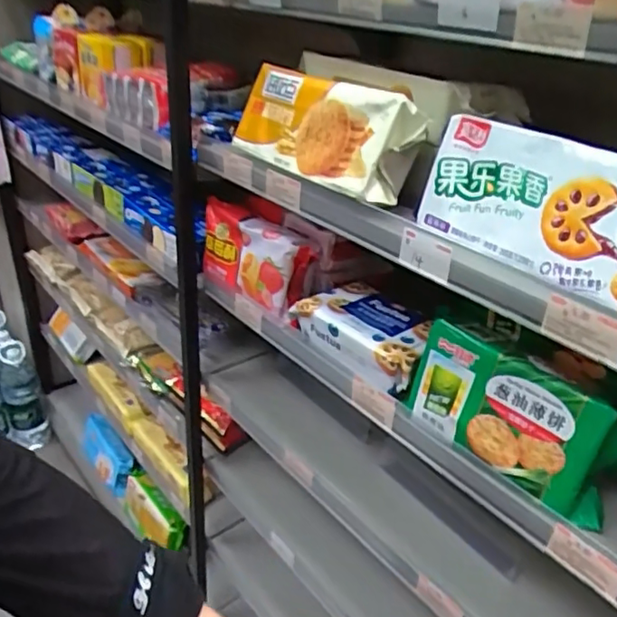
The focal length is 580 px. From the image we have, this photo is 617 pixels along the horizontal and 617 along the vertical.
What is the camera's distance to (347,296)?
0.643 m

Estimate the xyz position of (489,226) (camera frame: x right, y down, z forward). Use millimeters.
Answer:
(143, -64, 454)

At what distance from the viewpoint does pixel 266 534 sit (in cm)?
83.7

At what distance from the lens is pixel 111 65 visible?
0.816 meters

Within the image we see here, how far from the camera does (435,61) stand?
495 millimetres

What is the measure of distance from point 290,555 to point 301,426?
186mm

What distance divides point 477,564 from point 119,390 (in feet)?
2.878

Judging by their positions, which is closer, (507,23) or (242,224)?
(507,23)

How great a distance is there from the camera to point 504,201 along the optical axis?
17.58 inches

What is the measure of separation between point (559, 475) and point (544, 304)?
5.63 inches

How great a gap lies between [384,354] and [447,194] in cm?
16.0

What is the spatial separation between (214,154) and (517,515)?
478mm

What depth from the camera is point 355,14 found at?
49.8 cm

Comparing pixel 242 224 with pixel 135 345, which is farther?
pixel 135 345

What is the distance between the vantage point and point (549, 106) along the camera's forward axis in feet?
1.849

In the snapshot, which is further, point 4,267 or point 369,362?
point 4,267

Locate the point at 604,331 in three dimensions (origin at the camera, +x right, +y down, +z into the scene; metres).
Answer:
(0.192, 0.015, 0.374)

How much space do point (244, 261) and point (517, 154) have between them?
0.350 m

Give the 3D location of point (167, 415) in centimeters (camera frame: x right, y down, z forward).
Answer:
(-25.0, 19.0, 102.6)

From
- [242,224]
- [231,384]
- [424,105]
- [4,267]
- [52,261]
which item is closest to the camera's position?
[424,105]

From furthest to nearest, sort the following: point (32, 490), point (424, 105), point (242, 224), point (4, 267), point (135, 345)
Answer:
point (4, 267) → point (135, 345) → point (242, 224) → point (424, 105) → point (32, 490)

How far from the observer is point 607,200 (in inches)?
15.19

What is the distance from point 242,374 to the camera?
0.876m
